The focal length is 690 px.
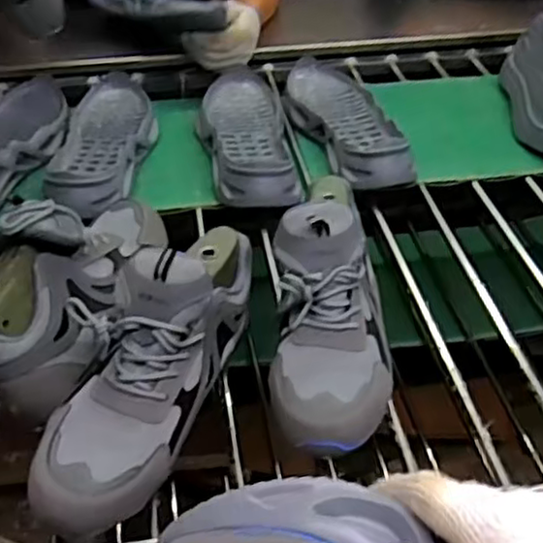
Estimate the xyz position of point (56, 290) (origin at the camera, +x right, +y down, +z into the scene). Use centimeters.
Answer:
(-18.2, 1.6, 58.0)

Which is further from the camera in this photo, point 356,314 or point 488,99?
point 488,99

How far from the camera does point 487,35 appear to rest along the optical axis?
1.18m

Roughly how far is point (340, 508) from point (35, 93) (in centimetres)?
78.5

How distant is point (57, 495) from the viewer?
1.535ft

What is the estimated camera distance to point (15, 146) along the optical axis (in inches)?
34.03

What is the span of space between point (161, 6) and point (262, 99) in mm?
191

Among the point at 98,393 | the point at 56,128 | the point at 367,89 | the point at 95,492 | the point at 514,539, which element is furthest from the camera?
the point at 367,89

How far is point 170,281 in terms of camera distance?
52.5cm

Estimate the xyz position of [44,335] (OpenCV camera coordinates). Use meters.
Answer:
(-0.186, 0.052, 0.557)

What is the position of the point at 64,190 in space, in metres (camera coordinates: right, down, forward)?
(-0.236, -0.092, 0.781)

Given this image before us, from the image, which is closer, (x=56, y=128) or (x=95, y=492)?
(x=95, y=492)

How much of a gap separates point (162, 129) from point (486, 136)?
1.503 ft

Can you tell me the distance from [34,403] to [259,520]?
0.907ft

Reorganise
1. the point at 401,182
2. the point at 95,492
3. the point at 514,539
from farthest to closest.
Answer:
1. the point at 401,182
2. the point at 95,492
3. the point at 514,539

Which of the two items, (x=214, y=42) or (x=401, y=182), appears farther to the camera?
(x=214, y=42)

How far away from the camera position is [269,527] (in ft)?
1.18

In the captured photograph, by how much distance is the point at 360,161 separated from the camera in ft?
2.77

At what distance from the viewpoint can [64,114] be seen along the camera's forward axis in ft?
3.12

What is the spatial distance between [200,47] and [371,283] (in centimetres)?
52.5

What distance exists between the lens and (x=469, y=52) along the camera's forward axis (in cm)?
117.5

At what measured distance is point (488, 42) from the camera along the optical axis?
1184 mm
